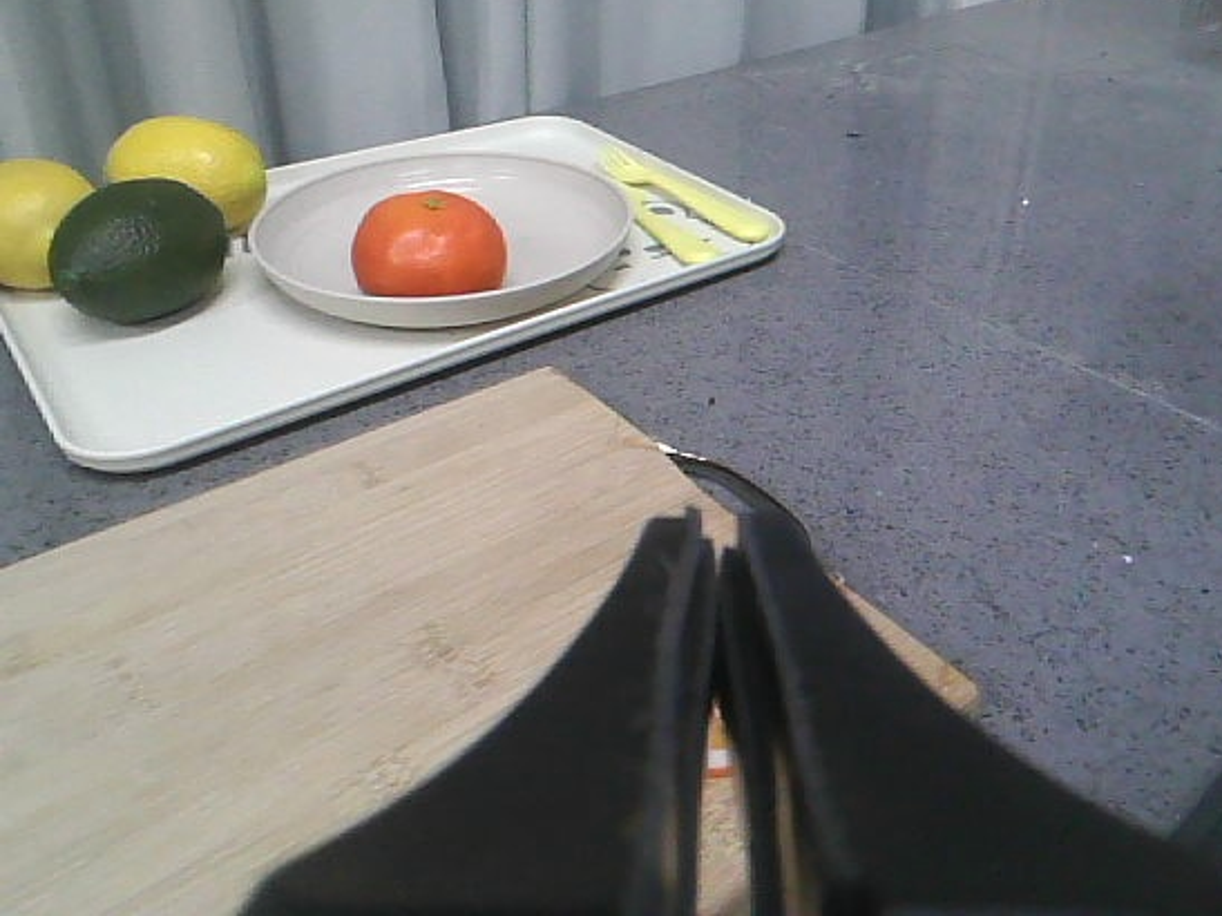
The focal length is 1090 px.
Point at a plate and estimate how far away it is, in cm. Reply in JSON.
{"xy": [564, 217], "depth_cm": 65.1}
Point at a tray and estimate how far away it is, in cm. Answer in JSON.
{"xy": [137, 401], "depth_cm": 47.7}
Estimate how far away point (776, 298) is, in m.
0.580
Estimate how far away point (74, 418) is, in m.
0.464
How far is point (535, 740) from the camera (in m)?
0.074
